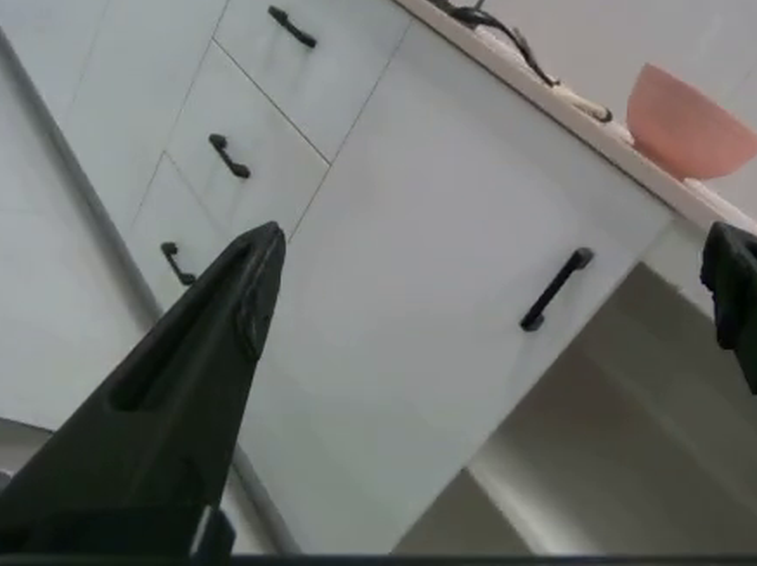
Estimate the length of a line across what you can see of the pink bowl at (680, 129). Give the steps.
Real size: about 12.3 cm
Endpoints: (630, 96), (737, 167)
Size in the image = sqrt((737 - 630)^2 + (167 - 96)^2) = 128 px
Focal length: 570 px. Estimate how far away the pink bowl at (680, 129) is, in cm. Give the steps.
Distance = focal length * real size / size in the image = 570 * 12.3 / 128 = 54.8 cm
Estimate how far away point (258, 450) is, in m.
0.825
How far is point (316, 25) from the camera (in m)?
0.764
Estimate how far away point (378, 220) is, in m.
0.689
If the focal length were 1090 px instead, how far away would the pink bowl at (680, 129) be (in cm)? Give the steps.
Distance = focal length * real size / size in the image = 1090 * 12.3 / 128 = 104.7 cm
